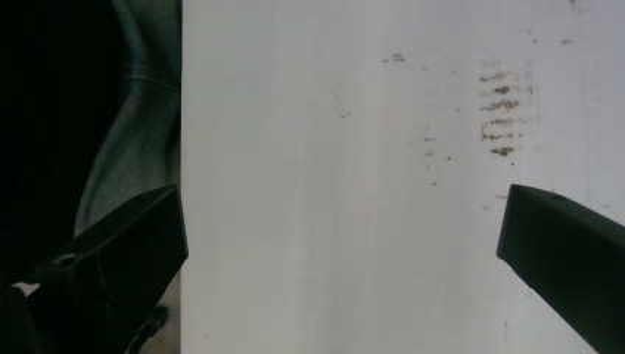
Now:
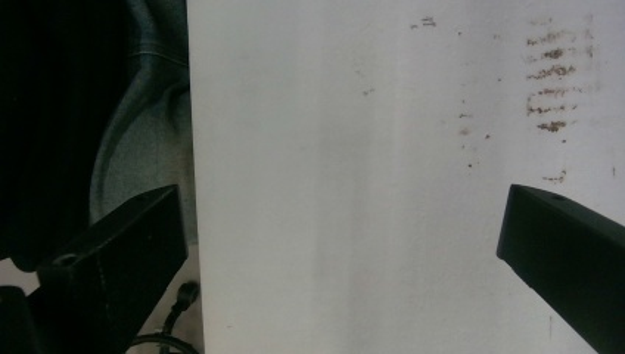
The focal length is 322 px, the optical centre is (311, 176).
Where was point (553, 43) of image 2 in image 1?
[501, 81]
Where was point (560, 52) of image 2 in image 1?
[507, 89]
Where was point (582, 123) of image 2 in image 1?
[527, 149]
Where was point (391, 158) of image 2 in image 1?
[364, 175]
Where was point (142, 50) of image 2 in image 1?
[133, 75]
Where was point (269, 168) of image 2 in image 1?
[252, 182]
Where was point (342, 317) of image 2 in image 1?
[318, 326]
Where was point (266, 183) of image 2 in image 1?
[249, 196]
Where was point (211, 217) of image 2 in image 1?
[195, 228]
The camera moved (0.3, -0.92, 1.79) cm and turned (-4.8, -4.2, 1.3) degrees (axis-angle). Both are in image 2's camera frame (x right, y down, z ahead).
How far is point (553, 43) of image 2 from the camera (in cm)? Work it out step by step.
In image 1: (501, 81)
Lens distortion: small
Without the rotation = (501, 81) rotated by (4.8, 4.2, -1.3) degrees = (538, 40)
Parallax in x = 538 - 553 = -15 px
Pixels from centre = 538 - 311 = 227 px
Depth = (focal length * move right - pixels from centre * move ahead) / parallax = (322 * 0.3 - 227 * 1.79) / (-15) = (96.6 - 406.33) / (-15) = -309.73 / (-15) = 20.6 cm
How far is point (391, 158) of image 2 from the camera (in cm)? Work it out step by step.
In image 1: (364, 175)
Lens distortion: small
Without the rotation = (364, 175) rotated by (4.8, 4.2, -1.3) degrees = (389, 146)
Parallax in y = 146 - 158 = -12 px
Pixels from centre = 146 - 176 = -30 px
Depth = (focal length * move down - pixels from centre * move ahead) / parallax = (322 * (-0.92) - (-30) * 1.79) / (-12) = (-296.24 - (-53.7)) / (-12) = -242.54 / (-12) = 20.2 cm
